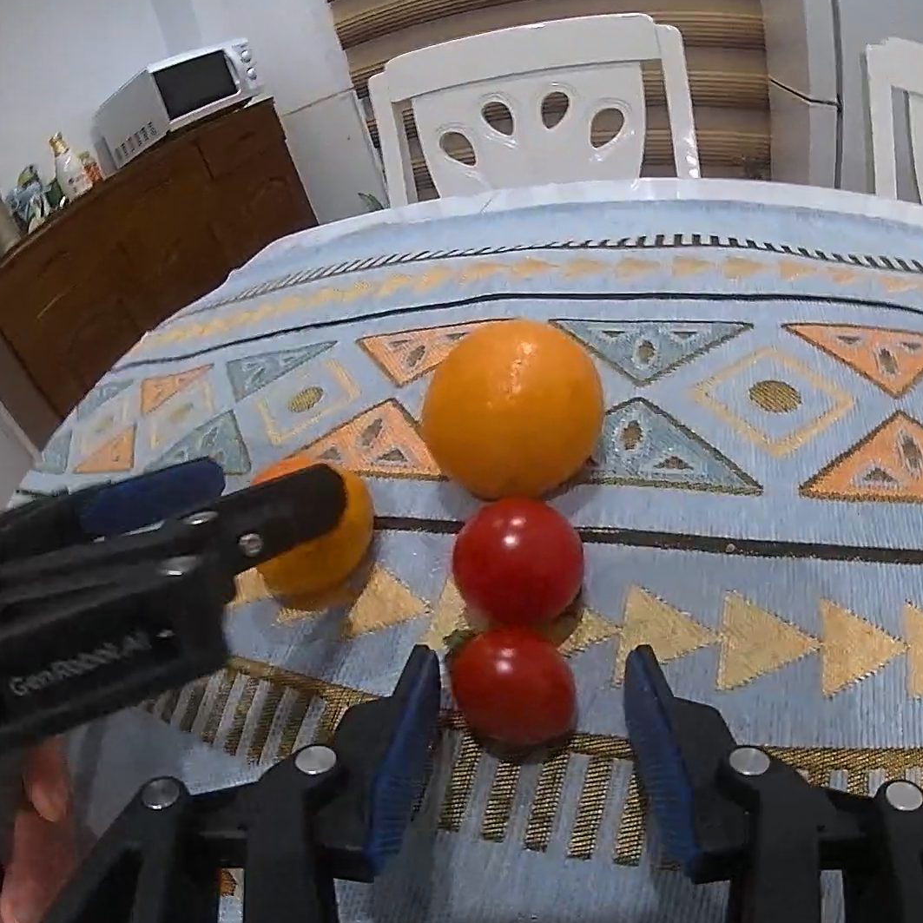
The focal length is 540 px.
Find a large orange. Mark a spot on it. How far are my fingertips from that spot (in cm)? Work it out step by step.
Where the fingertips would meet: pixel (533, 675), depth ~ 12.9 cm
Large orange: pixel (516, 402), depth ~ 14.3 cm
Ahead = object depth - fingertip depth = 14.3 - 12.9 = 1.4 cm
Right of the fingertips ~ -0.4 cm
Down from the fingertips ~ -7.0 cm
Straight-line distance = sqrt(ahead**2 + right**2 + down**2) = sqrt(1.4**2 + (-0.4)**2 + (-7.0)**2) = 7.1 cm
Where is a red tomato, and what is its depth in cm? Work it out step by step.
Location: (516, 559)
Opposite edges: (451, 561), (583, 561)
Size in pixels = 583 - 451 = 132 px
Actual size ~ 3.2 cm
Distance = focal length * actual size / size in pixels = 540 * 3.2 / 132 = 13.1 cm
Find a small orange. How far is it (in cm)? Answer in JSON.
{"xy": [308, 575], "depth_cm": 15.1}
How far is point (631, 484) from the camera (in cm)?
16.5
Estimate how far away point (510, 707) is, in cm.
10.9
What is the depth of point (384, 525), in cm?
17.5
